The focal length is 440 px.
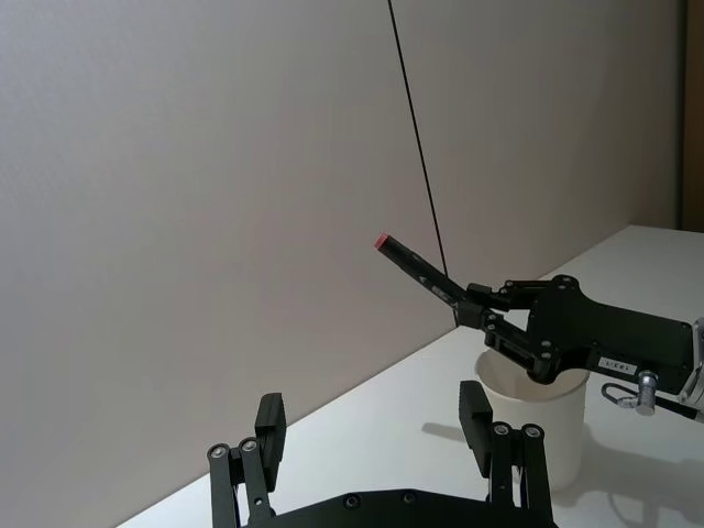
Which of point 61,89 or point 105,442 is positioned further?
point 105,442

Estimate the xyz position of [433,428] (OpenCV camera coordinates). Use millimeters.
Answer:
(88, 187, 474)

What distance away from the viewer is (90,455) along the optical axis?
1.417ft

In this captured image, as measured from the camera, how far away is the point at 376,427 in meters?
0.49

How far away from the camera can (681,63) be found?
30.52 inches

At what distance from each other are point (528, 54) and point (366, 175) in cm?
30.9

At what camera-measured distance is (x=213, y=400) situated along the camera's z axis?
1.589ft

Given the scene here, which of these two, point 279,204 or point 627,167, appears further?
point 627,167

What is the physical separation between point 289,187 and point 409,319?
9.81 inches

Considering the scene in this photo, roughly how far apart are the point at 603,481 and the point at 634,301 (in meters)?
0.31

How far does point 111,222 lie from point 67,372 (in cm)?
14.9

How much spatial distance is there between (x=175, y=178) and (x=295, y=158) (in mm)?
127

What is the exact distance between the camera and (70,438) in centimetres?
42.0

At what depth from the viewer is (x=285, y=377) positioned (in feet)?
1.72

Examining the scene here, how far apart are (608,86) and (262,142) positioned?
23.19 inches

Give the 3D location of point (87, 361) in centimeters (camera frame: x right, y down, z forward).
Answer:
(-25.7, 10.0, 41.5)

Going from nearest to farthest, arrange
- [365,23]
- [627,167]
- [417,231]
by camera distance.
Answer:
[365,23] → [417,231] → [627,167]

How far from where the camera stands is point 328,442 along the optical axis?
0.49 metres

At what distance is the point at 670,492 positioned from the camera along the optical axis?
0.35 m

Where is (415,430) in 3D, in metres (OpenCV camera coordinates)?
(0.068, 0.191, 0.477)

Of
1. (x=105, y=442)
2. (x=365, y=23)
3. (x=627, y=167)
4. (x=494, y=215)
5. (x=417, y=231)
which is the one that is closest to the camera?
(x=105, y=442)

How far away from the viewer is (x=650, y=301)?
0.58m

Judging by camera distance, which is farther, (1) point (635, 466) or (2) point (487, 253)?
(2) point (487, 253)
